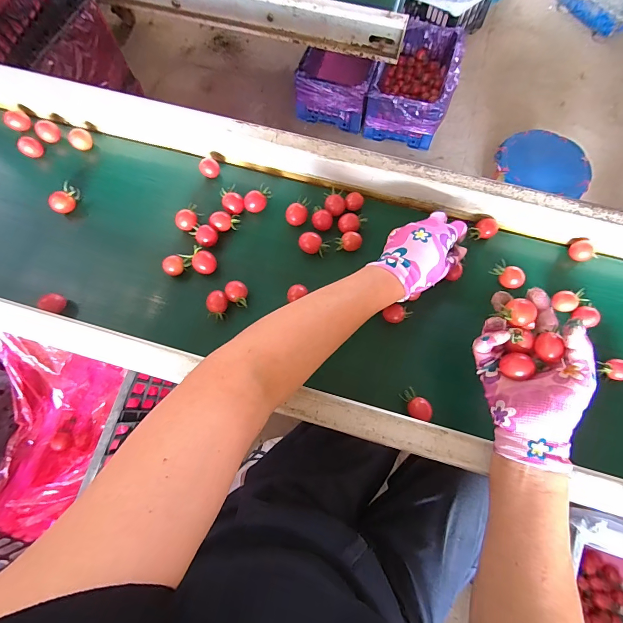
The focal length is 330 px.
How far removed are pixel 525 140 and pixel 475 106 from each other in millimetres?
361

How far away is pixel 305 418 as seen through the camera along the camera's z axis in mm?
356

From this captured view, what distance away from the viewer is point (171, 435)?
0.676 feet

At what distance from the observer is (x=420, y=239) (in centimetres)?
40.0

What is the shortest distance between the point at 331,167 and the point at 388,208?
10.5 centimetres

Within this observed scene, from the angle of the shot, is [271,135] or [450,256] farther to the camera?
[271,135]

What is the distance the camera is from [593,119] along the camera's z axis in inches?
49.01

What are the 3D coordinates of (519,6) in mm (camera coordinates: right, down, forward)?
(884, -1298, 1419)

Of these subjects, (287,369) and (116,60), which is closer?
(287,369)

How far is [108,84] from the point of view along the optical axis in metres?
0.92

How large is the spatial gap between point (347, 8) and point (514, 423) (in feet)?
3.46

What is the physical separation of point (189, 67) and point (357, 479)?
152.8 cm

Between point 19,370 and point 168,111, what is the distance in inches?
20.10

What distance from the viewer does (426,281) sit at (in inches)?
15.74

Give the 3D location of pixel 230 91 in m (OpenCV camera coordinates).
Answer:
(-0.312, -0.850, 1.289)

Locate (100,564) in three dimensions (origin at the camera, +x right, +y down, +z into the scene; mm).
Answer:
(-93, 112, 147)

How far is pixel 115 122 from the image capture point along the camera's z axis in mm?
539

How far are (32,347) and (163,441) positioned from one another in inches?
21.13

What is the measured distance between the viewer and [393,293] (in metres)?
0.38

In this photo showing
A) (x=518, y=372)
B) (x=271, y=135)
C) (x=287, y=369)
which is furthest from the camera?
(x=271, y=135)

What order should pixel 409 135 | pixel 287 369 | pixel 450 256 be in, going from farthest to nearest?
pixel 409 135, pixel 450 256, pixel 287 369

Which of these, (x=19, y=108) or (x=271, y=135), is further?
(x=19, y=108)

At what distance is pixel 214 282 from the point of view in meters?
0.48
